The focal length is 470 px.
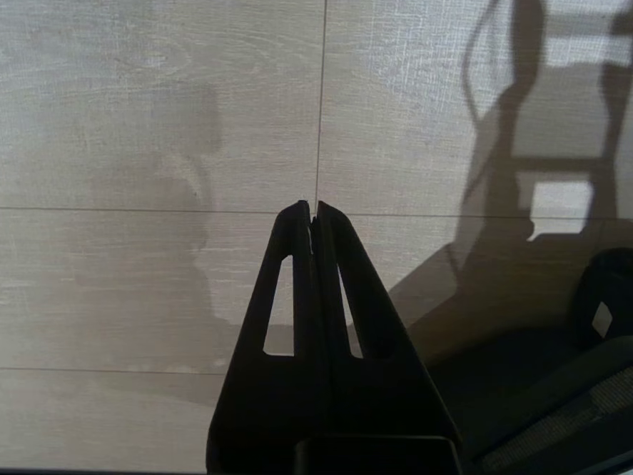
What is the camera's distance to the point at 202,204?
441mm

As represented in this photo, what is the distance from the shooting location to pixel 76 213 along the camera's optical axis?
43.5 centimetres

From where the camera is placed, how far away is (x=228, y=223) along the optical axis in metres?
0.451

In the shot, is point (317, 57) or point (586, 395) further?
point (317, 57)

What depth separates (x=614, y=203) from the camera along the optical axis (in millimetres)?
472

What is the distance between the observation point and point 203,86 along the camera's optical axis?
0.399m

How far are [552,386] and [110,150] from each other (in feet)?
1.331

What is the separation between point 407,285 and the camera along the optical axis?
1.612 ft

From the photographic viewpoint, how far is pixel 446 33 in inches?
15.68

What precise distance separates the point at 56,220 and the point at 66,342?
14.7 centimetres

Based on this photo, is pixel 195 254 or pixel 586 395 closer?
pixel 586 395

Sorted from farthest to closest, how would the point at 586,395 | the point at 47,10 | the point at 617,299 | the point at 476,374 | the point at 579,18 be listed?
the point at 476,374 > the point at 617,299 > the point at 579,18 > the point at 47,10 > the point at 586,395

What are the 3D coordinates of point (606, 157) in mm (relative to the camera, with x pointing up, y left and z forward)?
(74, -266, 453)

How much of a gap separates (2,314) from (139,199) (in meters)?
0.214

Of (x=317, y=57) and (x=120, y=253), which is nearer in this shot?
(x=317, y=57)

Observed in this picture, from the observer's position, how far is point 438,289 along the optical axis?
496 millimetres

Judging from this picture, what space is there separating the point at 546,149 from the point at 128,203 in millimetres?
396

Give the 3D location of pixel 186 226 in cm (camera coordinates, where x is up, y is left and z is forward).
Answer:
(1.1, 12.9, 44.9)

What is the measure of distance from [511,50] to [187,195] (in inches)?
12.33

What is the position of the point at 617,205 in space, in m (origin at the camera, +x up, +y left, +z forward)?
(0.031, -0.288, 0.473)

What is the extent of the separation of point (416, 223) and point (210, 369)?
0.277 meters

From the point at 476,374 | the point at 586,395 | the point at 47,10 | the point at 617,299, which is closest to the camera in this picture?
the point at 586,395

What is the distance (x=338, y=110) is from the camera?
0.416 m
